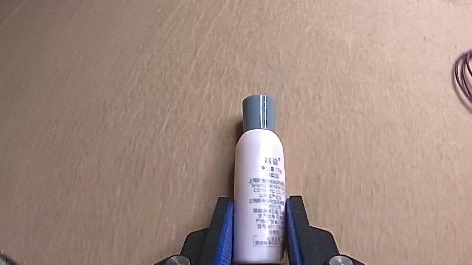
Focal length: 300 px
| grip width for the pink bottle | 2 centimetres |
